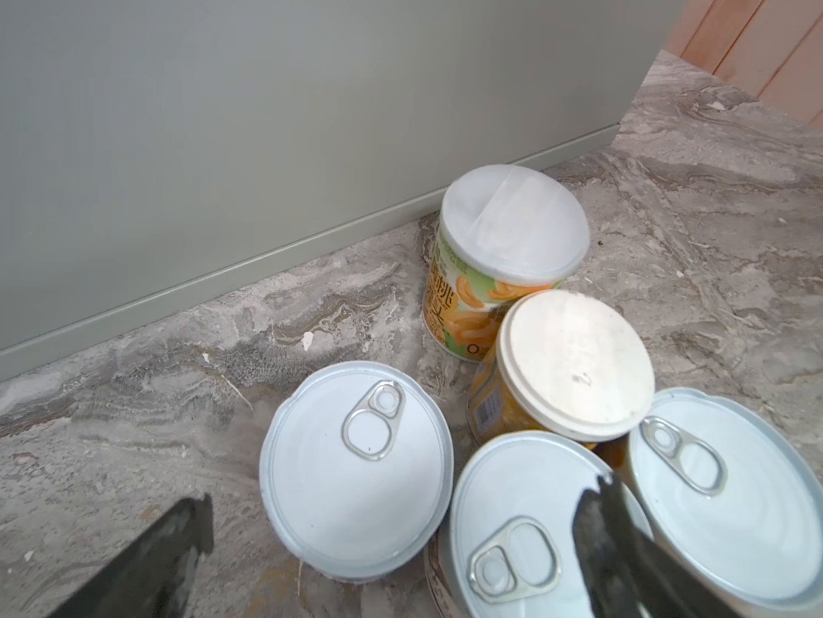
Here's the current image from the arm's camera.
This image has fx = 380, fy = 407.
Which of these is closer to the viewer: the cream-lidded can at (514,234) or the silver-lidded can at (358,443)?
the silver-lidded can
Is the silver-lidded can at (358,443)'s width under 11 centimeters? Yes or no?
yes
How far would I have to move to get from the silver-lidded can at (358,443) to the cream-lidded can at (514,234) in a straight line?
11.6 centimeters
